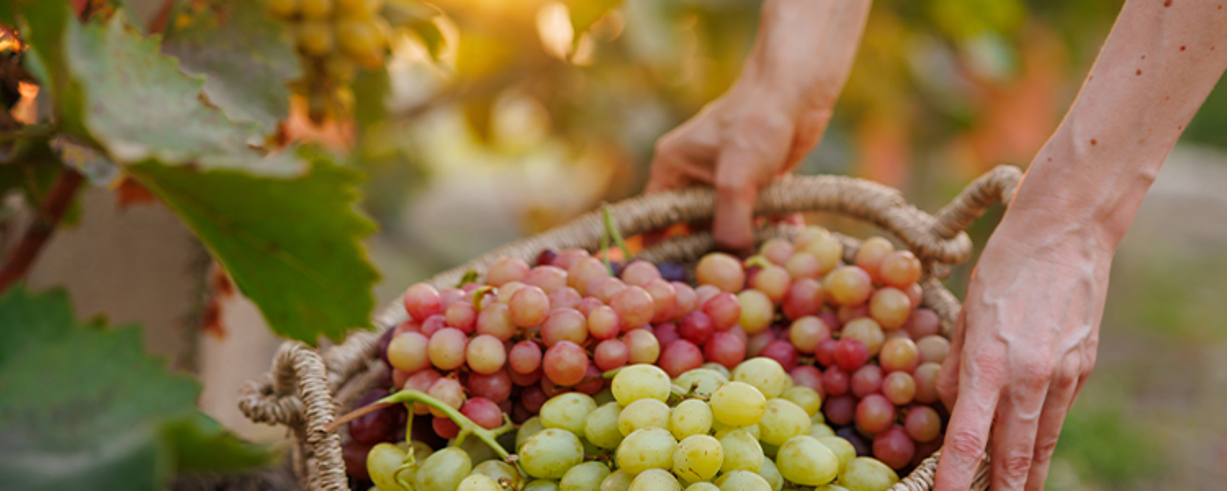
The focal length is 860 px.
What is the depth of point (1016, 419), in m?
0.517
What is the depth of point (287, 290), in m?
0.401
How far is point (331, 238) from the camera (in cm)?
38.5
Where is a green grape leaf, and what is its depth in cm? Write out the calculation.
Pixel: (280, 239)
Endpoints: (139, 164), (372, 301)
Size in the image = sqrt((372 - 139)^2 + (301 - 164)^2) = 270 px
Actual size ≈ 12.0 cm
Depth = focal length * actual size / size in the image = 860 * 12.0 / 270 = 38.2 cm
